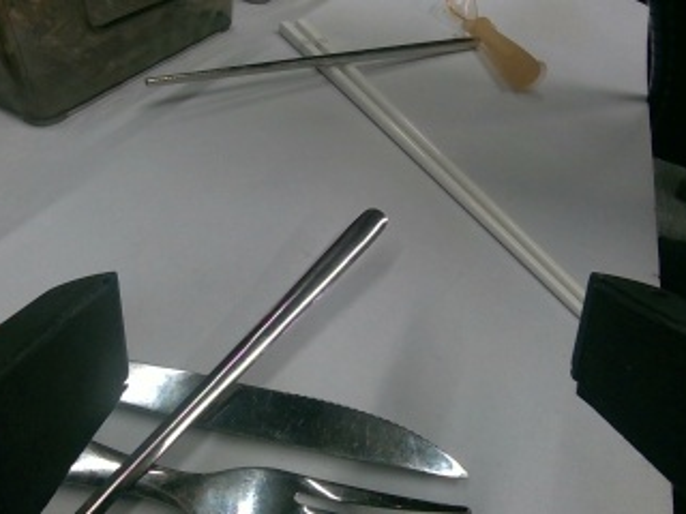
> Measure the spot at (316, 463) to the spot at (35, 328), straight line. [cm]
approx 8.9 centimetres
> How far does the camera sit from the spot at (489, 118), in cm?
About 27.5 centimetres from the camera.
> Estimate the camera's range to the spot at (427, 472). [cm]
It's roughly 13.3 centimetres from the lens.
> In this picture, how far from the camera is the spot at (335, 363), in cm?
I'd say 15.1 centimetres.
